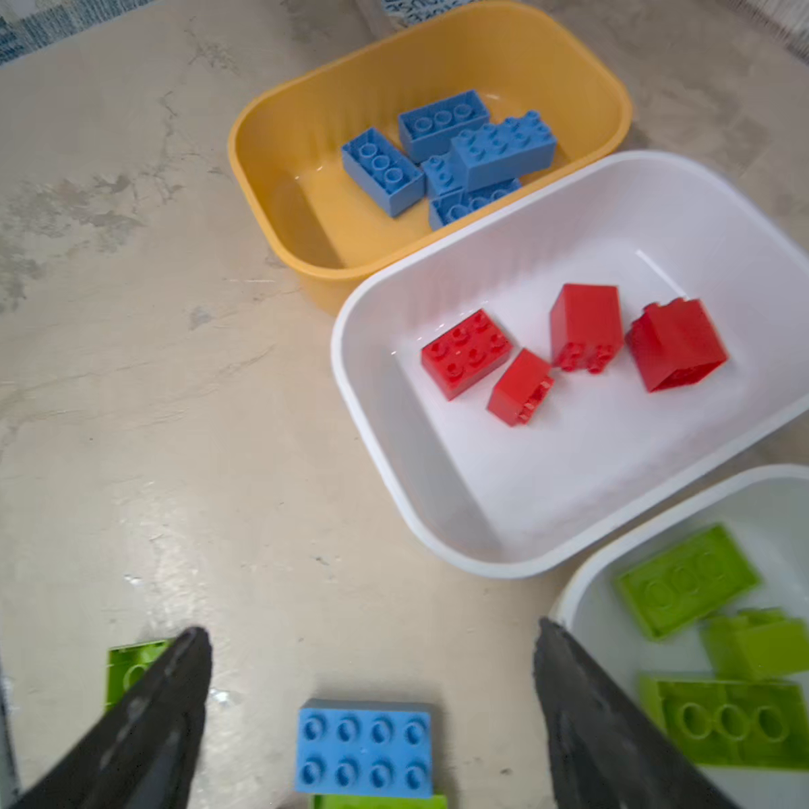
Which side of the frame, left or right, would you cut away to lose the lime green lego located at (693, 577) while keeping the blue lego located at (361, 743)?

right

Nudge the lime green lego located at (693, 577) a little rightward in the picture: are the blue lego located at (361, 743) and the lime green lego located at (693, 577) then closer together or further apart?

further apart

